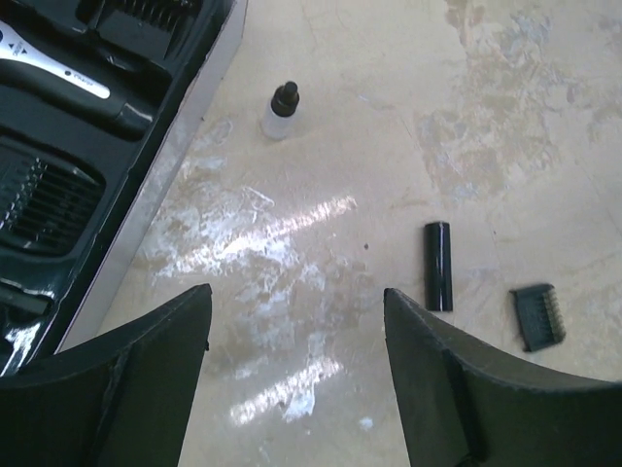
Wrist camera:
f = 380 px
Horizontally, the bottle is offset from the gripper to the left.
Measured at the fingertips, my distance to the black cap at (286, 99) is 5.2 in.
Only counting the approach direction, the bottle is forward of the fingertip plane by 5.4 in.
